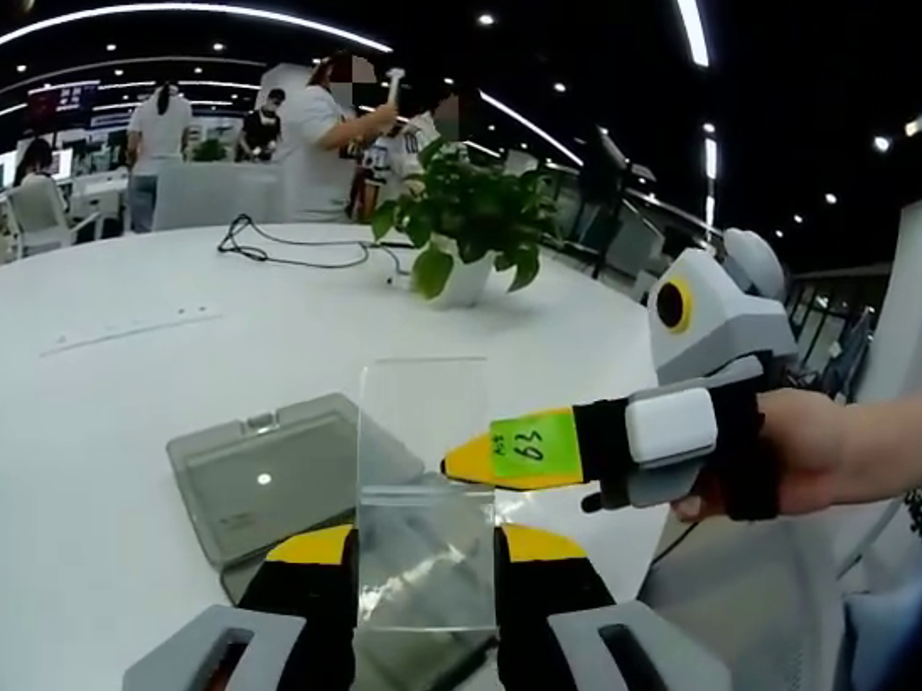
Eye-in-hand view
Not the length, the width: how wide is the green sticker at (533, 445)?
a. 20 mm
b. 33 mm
a. 20 mm
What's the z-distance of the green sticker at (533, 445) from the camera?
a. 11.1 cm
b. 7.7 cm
a. 11.1 cm
